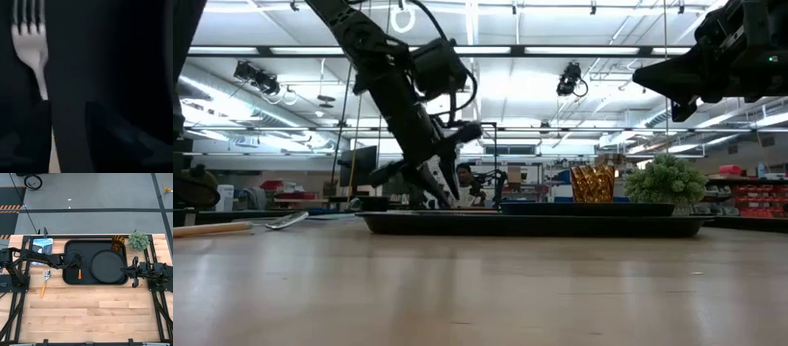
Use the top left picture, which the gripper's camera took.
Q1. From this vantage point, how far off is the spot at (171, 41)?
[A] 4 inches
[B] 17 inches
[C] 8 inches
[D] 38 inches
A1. [C] 8 inches

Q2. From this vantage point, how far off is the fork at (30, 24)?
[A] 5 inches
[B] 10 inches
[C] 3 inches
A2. [A] 5 inches

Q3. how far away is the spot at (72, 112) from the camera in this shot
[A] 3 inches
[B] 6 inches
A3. [B] 6 inches

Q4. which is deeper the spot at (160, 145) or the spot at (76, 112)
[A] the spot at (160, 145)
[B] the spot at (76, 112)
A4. [B] the spot at (76, 112)

